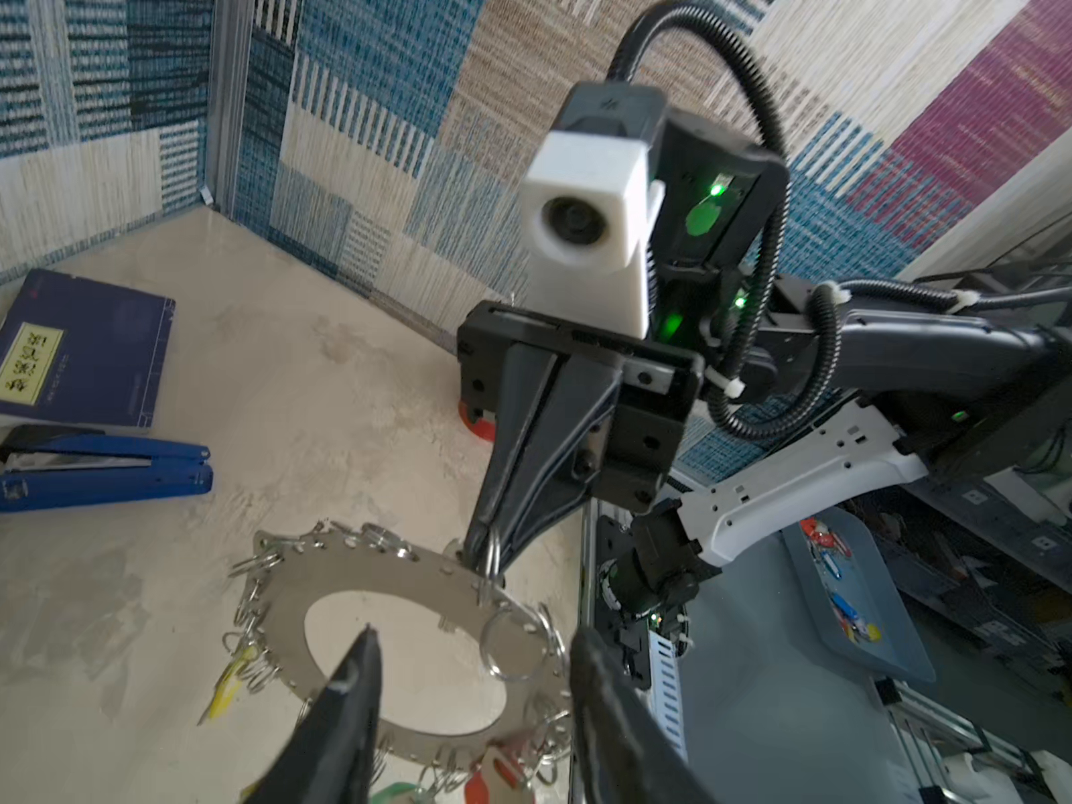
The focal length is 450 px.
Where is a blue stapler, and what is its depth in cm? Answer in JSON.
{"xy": [65, 464], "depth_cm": 37.0}
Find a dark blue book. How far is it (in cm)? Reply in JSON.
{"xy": [74, 361], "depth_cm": 44.2}
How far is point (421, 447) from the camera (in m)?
0.589
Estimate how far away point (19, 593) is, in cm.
32.9
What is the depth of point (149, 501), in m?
0.405
